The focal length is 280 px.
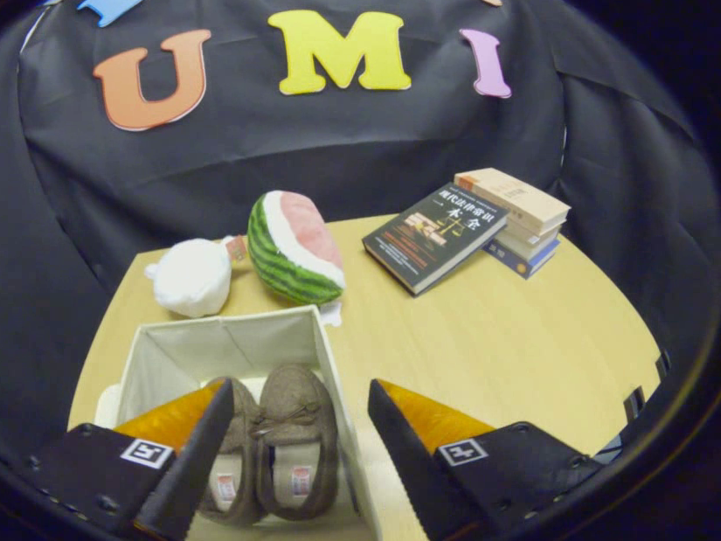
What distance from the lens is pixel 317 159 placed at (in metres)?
0.671

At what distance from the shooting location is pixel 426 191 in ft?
2.710

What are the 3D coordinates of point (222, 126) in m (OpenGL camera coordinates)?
(-0.319, 0.407, -0.538)

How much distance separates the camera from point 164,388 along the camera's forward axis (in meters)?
0.235

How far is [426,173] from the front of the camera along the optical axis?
0.786 meters

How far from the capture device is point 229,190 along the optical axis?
649mm

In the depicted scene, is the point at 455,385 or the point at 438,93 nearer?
the point at 455,385

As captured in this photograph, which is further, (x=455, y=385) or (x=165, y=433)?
(x=455, y=385)

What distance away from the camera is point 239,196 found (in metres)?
0.667

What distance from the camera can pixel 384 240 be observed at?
0.556 meters

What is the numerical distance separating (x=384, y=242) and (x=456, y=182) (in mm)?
321

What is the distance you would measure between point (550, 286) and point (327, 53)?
31.98 inches

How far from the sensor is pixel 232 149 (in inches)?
22.97

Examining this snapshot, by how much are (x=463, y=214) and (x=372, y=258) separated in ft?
0.719

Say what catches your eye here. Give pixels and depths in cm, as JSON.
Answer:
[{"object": "open storage box", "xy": [180, 354], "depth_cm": 26.7}, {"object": "plush watermelon", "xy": [295, 247], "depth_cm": 41.5}, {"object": "table", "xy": [494, 346], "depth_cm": 40.4}]

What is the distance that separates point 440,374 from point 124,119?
93.3 centimetres

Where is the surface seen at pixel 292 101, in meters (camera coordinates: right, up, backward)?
(-0.146, 0.474, -0.555)

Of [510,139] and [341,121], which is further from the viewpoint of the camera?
[510,139]
